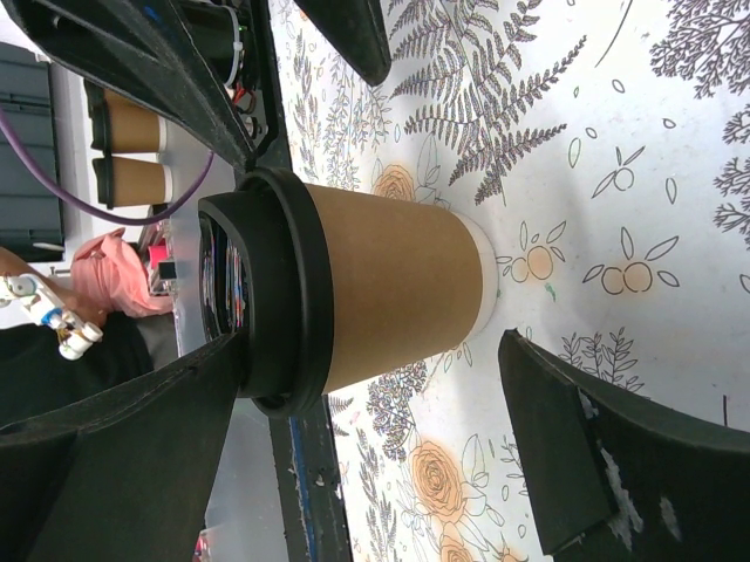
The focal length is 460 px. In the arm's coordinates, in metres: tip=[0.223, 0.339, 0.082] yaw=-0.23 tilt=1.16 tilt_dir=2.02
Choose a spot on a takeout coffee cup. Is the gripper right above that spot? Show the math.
Takeout coffee cup: at (368, 283)
Where the gripper would land: (371, 345)
Offset right in the picture ≈ 0.002 m
Offset up in the picture ≈ 0.020 m
Picture right, in the arm's axes = (cos(yaw), sin(yaw)) = (cos(-0.23), sin(-0.23)) = (0.974, -0.228)
Picture up, in the arm's axes = (-sin(yaw), cos(yaw)) = (0.228, 0.974)
Move = offset right · picture right + offset up · picture up = 0.002 · (0.974, -0.228) + 0.020 · (0.228, 0.974) = (0.007, 0.019) m
Target = tip + move = (0.223, 0.339) + (0.007, 0.019) = (0.230, 0.358) m
Distance to move = √(0.007² + 0.019²) = 0.02025 m
Lined up (within 0.02 m)? 0.02025 ≥ 0.02, so no
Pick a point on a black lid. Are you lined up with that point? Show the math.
Black lid: at (270, 219)
Where the gripper would land: (371, 345)
Offset right in the picture ≈ -0.011 m
Offset up in the picture ≈ 0.039 m
Picture right, in the arm's axes = (cos(yaw), sin(yaw)) = (cos(-0.23), sin(-0.23)) = (0.974, -0.228)
Picture up, in the arm's axes = (-sin(yaw), cos(yaw)) = (0.228, 0.974)
Move = offset right · picture right + offset up · picture up = -0.011 · (0.974, -0.228) + 0.039 · (0.228, 0.974) = (-0.002, 0.040) m
Target = tip + move = (0.223, 0.339) + (-0.002, 0.040) = (0.221, 0.379) m
Distance to move = √((-0.002)² + 0.040²) = 0.040 m
Lined up (within 0.02 m)? 0.040 ≥ 0.02, so no
